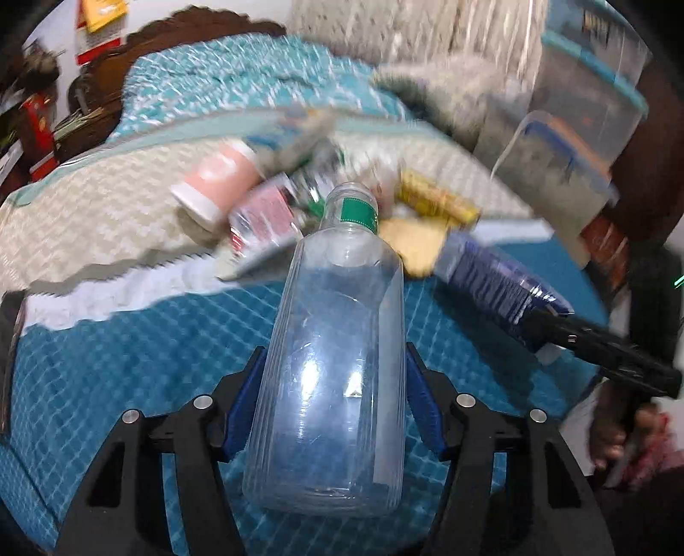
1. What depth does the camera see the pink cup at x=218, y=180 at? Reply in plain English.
I'd say 21.1cm.
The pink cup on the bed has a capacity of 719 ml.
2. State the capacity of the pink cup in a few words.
719 ml
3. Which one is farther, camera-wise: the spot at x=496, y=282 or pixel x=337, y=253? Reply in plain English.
I'd go with the spot at x=496, y=282.
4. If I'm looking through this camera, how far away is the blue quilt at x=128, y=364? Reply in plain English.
Its depth is about 14.0cm.
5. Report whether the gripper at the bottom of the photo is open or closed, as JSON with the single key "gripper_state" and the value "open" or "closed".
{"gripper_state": "open"}
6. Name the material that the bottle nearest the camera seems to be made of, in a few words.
Clear plastic
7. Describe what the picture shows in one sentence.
A black gripper with blue pads is around a clear plastic bottle above a bed, where a pile of assorted items lies on a blue and cream cover, with a second gripper at the right.
